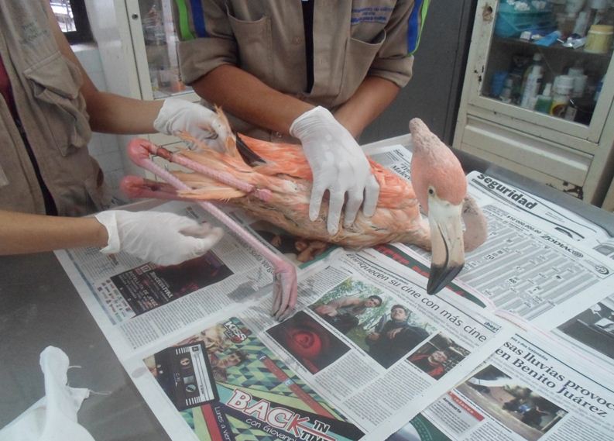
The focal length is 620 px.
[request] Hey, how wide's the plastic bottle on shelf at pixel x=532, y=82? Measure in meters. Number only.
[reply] 0.051
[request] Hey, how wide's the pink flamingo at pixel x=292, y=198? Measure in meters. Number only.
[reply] 0.258
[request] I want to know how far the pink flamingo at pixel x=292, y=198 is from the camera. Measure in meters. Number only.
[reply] 0.955
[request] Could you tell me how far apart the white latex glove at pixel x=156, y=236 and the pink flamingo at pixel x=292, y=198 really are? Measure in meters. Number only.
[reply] 0.216
